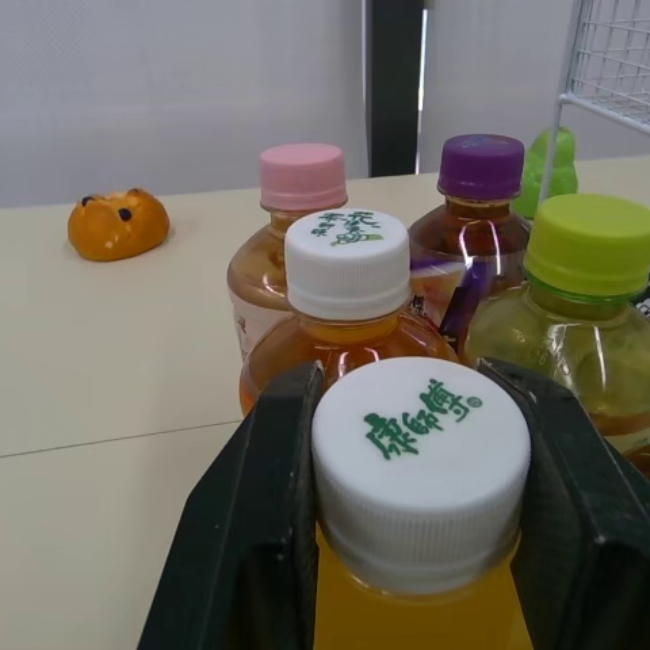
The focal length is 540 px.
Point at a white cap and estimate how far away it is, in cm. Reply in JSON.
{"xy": [421, 497], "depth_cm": 6.6}
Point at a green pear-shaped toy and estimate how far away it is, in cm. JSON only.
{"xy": [565, 183], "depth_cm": 49.6}
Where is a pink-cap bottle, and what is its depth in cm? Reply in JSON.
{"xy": [301, 175], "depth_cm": 17.3}
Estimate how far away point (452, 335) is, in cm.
20.0
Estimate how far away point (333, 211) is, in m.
0.130
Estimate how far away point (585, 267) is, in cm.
12.5
